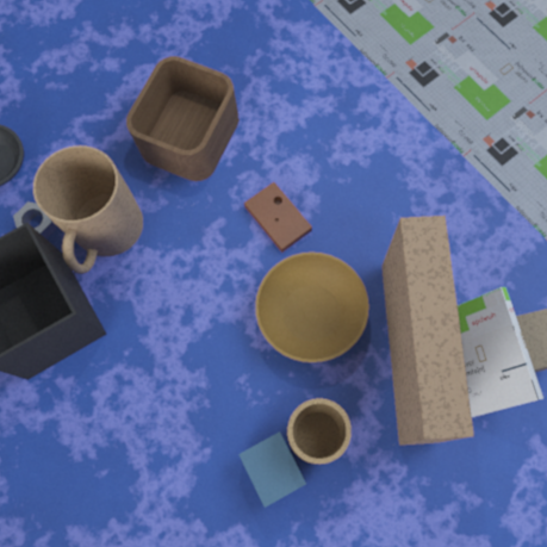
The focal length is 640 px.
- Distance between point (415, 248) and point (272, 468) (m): 0.260 meters
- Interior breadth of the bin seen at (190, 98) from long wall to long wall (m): 0.086 meters
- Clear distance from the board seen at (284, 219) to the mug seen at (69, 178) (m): 0.119 meters
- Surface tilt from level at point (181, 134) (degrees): 0°
